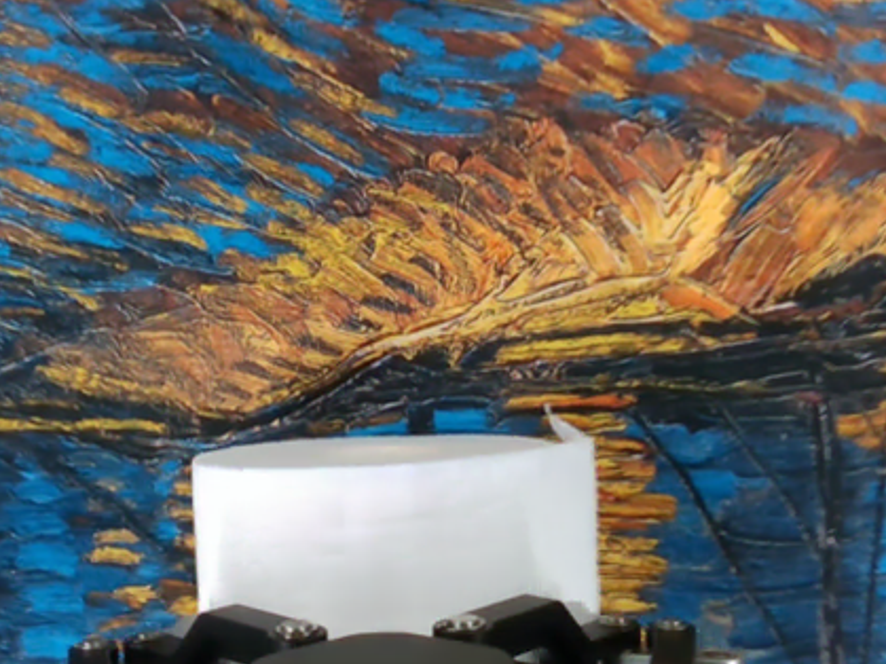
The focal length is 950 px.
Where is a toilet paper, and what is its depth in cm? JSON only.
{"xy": [371, 533], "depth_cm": 23.6}
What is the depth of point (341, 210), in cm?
34.8
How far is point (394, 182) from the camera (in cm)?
34.8
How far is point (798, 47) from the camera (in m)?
0.344
